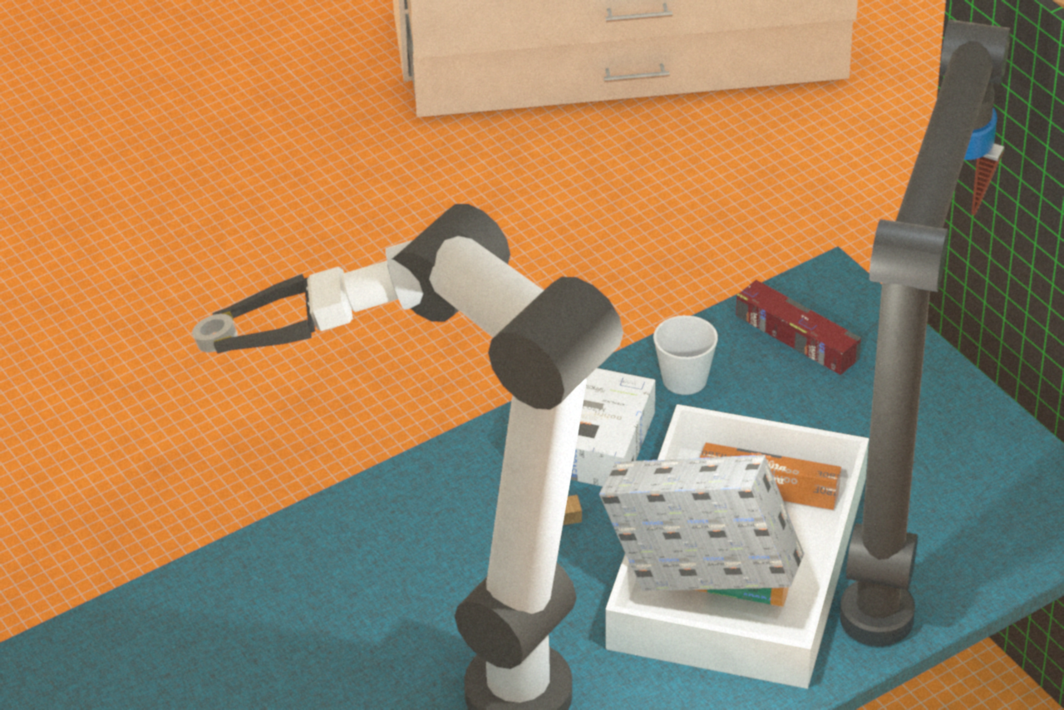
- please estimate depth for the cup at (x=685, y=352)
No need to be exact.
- 4.2 meters
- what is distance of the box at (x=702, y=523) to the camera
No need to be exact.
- 3.7 meters
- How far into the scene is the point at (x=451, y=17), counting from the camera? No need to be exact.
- 5.6 meters
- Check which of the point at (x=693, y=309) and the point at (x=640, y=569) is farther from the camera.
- The point at (x=693, y=309)
